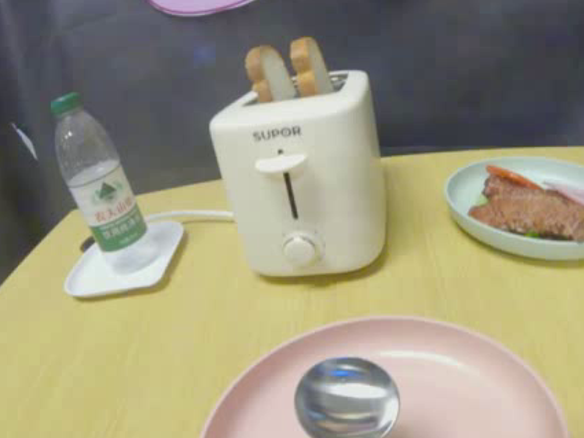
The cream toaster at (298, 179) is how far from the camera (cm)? Depth: 35.6cm.
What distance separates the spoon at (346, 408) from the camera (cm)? It's 14.6cm away.
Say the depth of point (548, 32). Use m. It's roughly 0.569m from the lens.
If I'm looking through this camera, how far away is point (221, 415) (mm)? It's roughly 246mm from the lens.
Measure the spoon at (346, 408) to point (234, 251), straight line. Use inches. That's roughly 14.3in.
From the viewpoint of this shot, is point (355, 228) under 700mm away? Yes.
